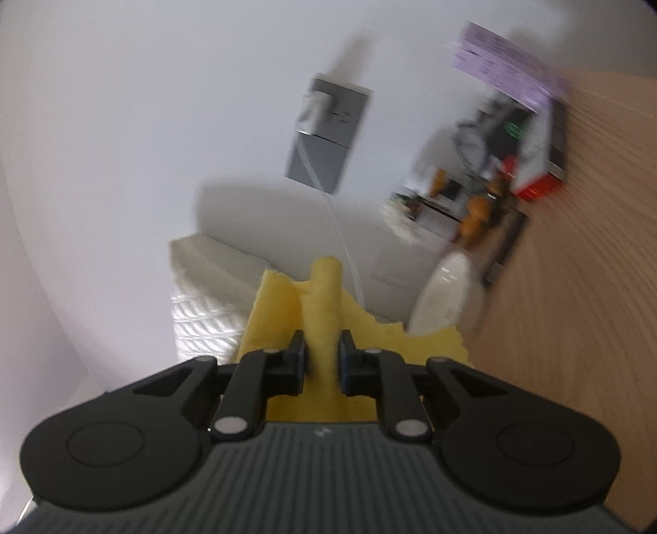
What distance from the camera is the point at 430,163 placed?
0.417 m

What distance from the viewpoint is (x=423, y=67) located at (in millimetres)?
342

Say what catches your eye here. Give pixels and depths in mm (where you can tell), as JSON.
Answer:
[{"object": "white cable", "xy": [315, 179]}, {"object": "white bowl", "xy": [444, 303], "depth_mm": 343}]

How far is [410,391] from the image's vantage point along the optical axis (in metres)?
0.070

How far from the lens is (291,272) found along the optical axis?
0.618 meters

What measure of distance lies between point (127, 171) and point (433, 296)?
711 millimetres

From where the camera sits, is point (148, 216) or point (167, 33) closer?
point (167, 33)

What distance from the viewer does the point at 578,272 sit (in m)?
0.148

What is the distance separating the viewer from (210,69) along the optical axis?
428 millimetres

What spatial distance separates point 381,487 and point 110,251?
3.450 feet

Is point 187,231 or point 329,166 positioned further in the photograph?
point 187,231

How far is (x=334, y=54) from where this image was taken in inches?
14.45

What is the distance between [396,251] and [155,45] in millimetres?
584

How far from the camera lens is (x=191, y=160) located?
1.796ft

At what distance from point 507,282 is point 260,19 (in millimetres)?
487

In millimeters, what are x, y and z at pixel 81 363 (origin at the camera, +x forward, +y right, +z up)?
(2031, -2118, -850)

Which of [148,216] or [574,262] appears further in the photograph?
[148,216]

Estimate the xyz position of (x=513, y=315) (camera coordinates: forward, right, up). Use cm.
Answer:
(21.1, 15.2, -3.9)
